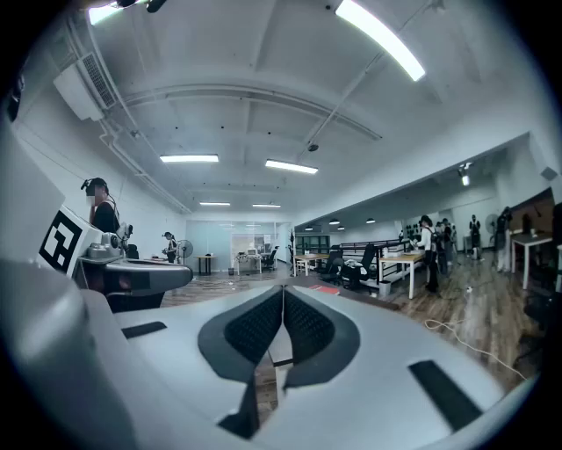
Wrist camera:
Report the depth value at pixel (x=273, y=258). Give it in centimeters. That's 574.3 cm.
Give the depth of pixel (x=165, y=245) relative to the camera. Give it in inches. About 148.4 in.
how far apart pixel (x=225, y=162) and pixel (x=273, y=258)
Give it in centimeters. Straight line: 424.7 cm.
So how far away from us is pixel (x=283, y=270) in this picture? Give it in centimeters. Approximately 539.5 cm.
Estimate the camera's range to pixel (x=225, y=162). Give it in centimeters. That's 349.0 cm.
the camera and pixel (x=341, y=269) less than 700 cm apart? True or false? True.
